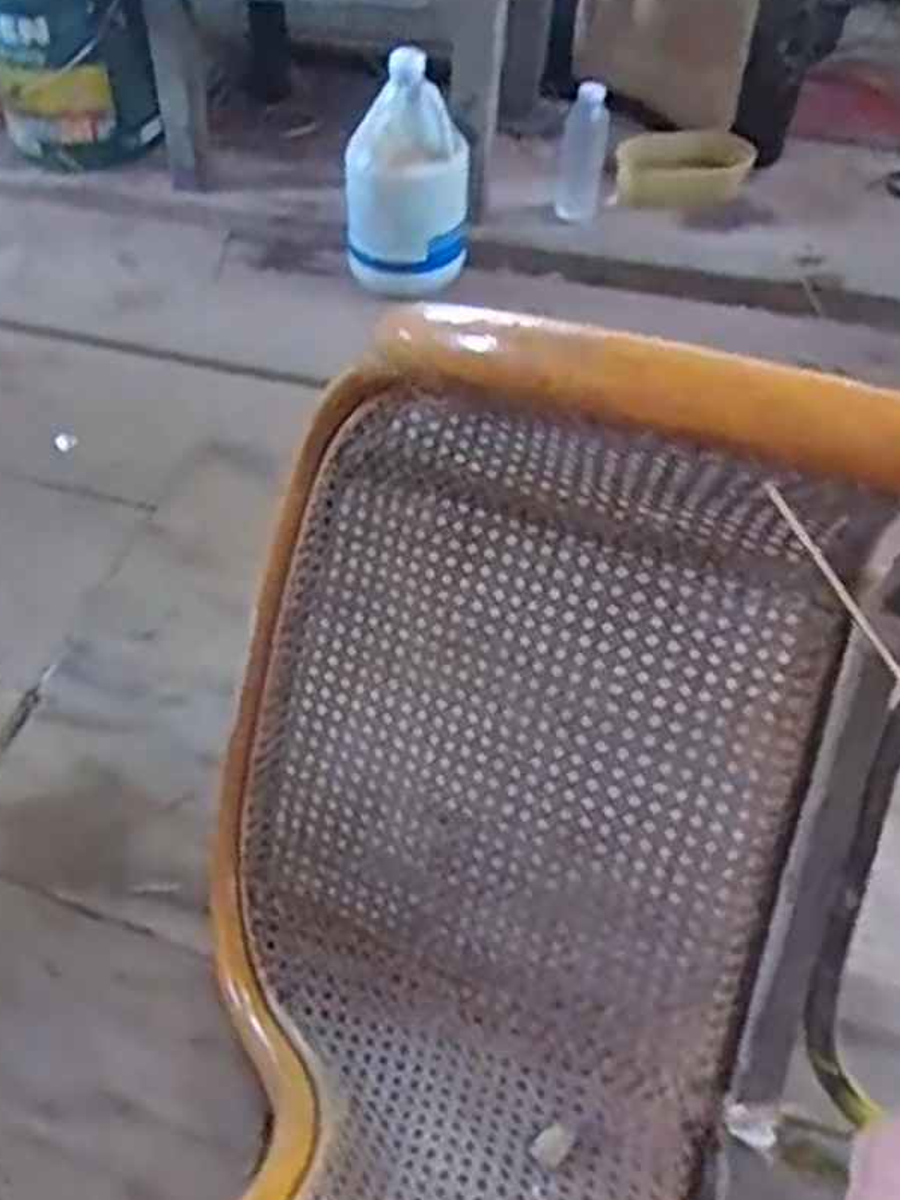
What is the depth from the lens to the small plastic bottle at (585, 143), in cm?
155.7
